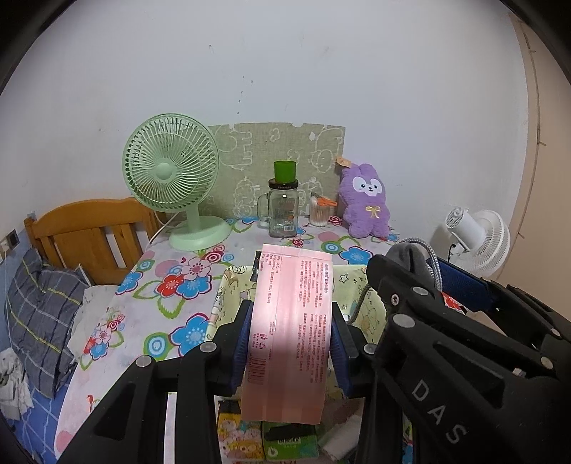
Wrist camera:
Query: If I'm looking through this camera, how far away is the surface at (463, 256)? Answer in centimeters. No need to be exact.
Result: 62
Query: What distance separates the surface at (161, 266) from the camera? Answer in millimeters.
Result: 444
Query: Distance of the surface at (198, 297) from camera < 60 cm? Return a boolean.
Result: true
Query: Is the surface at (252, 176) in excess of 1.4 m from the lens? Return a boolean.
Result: false
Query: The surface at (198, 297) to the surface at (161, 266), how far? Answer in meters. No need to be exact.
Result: 0.15
